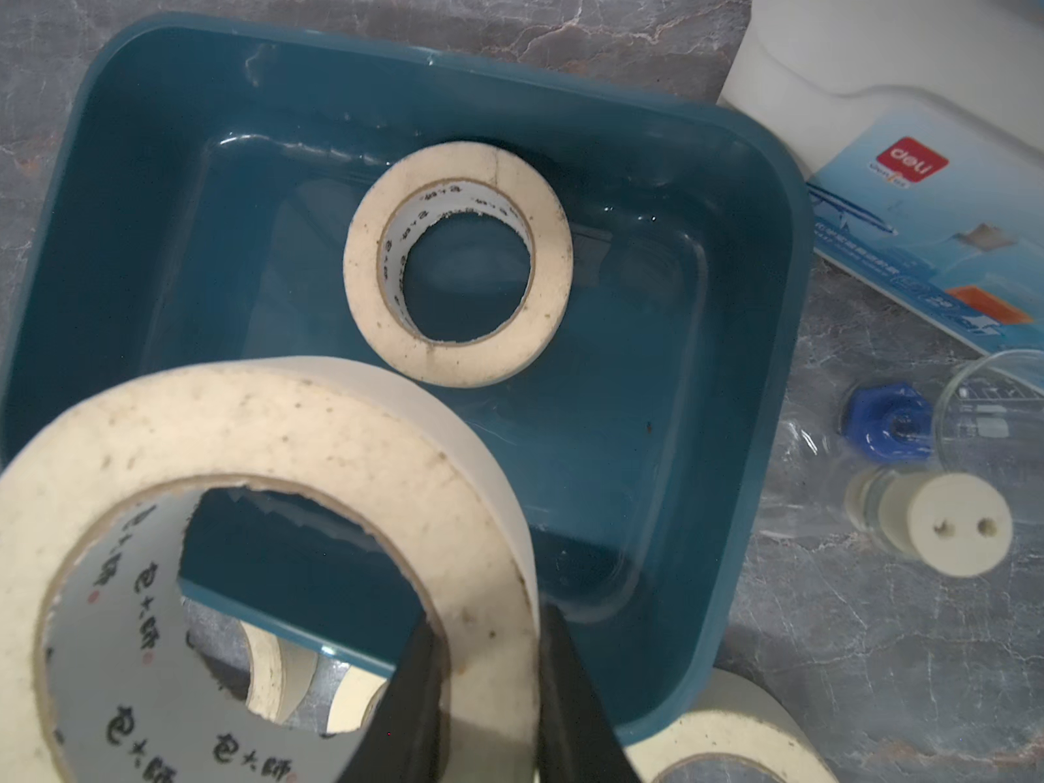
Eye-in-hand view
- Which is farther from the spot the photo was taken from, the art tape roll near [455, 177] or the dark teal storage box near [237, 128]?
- The dark teal storage box
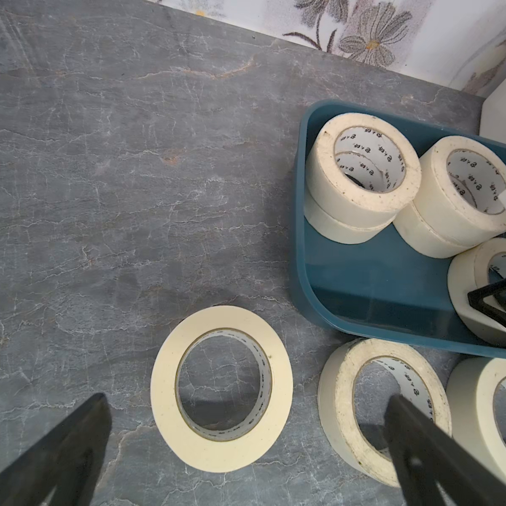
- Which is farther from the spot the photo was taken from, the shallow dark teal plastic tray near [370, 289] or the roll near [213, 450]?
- The shallow dark teal plastic tray
